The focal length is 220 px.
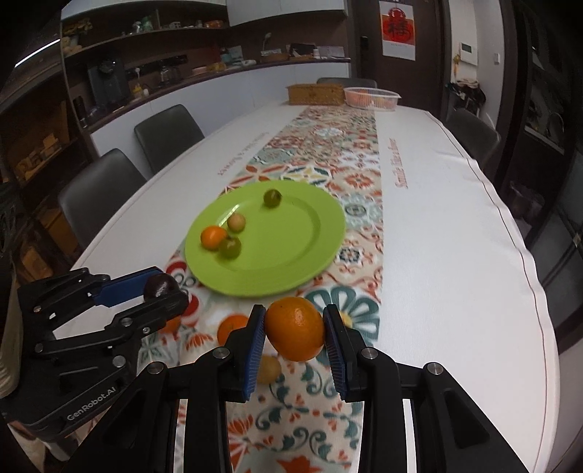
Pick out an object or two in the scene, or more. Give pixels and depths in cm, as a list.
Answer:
- dark purple fruit (160, 286): 12.6 cm
- green plate (292, 255): 27.3 cm
- yellowish fruit (268, 369): 16.7 cm
- white tablecloth (456, 255): 25.2 cm
- white basket (372, 97): 75.6 cm
- wicker box (315, 93): 83.5 cm

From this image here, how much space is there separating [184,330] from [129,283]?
0.11m

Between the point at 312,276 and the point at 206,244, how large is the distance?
0.14 metres

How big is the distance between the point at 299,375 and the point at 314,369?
15 millimetres

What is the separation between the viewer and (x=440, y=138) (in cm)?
55.3

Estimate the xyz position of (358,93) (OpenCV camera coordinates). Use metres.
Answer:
(0.267, -0.660, 0.746)

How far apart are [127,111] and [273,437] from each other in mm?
1285

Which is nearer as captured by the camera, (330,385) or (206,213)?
(330,385)

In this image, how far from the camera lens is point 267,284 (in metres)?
0.23

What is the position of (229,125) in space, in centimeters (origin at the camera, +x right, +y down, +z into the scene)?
(-26.2, -50.2, 77.2)

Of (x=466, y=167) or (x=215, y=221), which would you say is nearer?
(x=215, y=221)

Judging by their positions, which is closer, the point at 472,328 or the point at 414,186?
the point at 472,328

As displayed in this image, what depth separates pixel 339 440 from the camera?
13.6cm

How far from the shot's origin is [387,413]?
0.157 feet

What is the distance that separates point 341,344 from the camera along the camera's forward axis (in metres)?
0.09

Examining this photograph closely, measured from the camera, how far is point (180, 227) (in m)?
0.35

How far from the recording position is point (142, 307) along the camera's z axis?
10.1 centimetres

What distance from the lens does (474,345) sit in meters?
0.17
